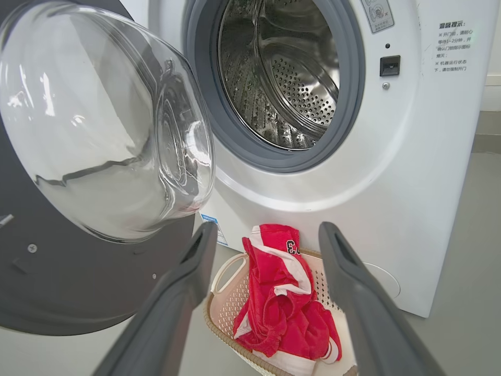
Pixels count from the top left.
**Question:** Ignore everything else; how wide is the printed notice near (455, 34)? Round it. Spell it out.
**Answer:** three centimetres

